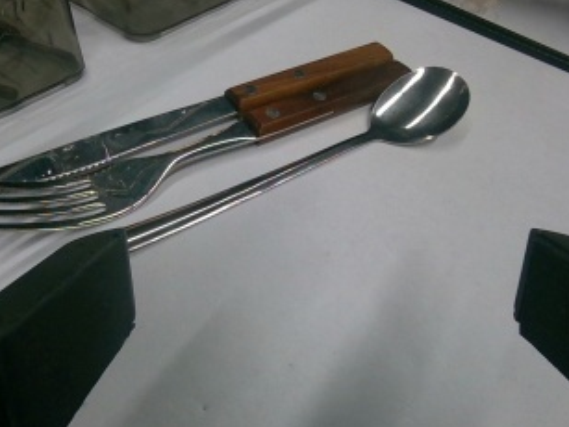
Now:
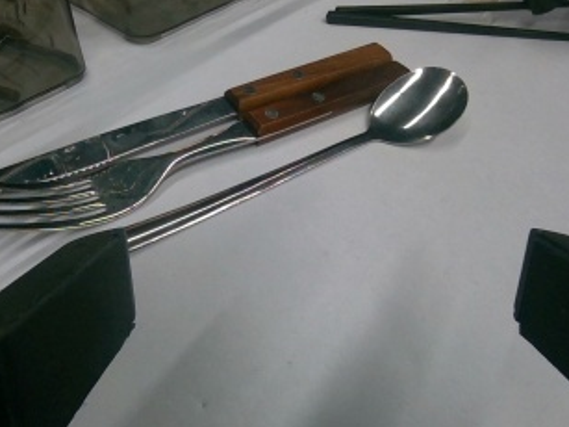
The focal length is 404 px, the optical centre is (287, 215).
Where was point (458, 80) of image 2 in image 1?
[460, 80]
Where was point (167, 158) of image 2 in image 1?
[166, 158]
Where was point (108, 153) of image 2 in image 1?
[107, 152]
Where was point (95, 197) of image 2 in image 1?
[93, 197]
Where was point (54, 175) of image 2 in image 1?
[52, 174]
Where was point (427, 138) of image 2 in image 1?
[428, 138]
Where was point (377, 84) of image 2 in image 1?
[378, 84]
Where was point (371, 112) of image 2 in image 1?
[372, 112]
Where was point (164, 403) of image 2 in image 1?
[163, 406]
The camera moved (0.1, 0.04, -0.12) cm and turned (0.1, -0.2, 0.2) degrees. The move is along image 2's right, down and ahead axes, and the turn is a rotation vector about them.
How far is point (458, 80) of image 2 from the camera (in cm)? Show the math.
Match in image 1: (460, 80)
Lens distortion: small
With the camera's turn undone = (460, 80) rotated by (-0.1, 0.2, -0.2) degrees = (461, 80)
Parallax in x = 461 − 458 = 3 px, too small to triangulate
Depth ≈ 19.1 cm
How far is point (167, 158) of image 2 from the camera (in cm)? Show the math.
Match in image 1: (166, 158)
Lens distortion: small
With the camera's turn undone = (166, 158) rotated by (-0.1, 0.2, -0.2) degrees = (167, 159)
Parallax in y = 159 − 158 = 1 px, too small to triangulate
Depth ≈ 15.9 cm
